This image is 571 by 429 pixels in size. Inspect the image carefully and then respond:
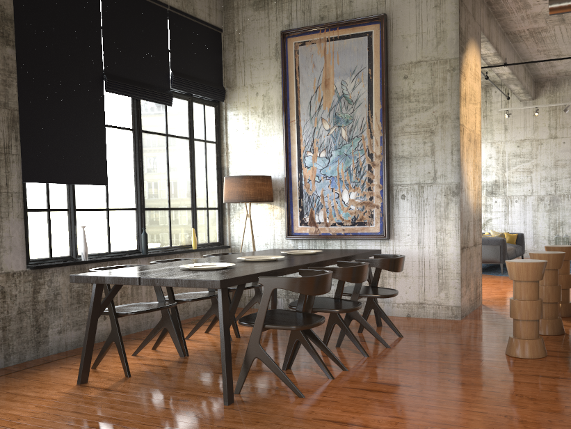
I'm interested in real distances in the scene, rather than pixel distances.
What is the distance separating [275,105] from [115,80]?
2.62 m

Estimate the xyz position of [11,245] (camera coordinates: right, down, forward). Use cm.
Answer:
(-282, 32, 646)

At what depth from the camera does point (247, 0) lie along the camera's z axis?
9.76 meters

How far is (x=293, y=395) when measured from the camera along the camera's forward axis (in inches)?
198

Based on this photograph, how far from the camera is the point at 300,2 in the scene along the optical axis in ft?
30.6

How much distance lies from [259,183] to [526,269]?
13.8 feet

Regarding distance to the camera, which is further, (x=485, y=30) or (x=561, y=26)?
(x=561, y=26)

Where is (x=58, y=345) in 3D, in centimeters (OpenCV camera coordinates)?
(-254, 146, 693)

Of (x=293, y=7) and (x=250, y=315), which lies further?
(x=293, y=7)

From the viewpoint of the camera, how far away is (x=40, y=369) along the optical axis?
620 centimetres

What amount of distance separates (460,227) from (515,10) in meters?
5.83

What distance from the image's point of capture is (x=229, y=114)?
996 centimetres

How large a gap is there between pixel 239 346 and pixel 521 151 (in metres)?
14.1

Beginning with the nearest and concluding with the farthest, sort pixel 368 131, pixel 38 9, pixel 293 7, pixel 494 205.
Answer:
pixel 38 9 < pixel 368 131 < pixel 293 7 < pixel 494 205

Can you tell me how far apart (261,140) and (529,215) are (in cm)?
1156

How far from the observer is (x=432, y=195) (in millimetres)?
8406

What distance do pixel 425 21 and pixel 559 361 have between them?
15.9ft

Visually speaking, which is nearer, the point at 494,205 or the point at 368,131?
the point at 368,131

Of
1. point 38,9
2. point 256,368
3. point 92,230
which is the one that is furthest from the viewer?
point 92,230

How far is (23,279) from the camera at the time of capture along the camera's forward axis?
658 centimetres

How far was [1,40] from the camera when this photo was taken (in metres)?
6.46

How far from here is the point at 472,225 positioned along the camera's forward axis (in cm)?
892

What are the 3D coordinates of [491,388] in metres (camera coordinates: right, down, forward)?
(1.73, 1.46, 5.04)
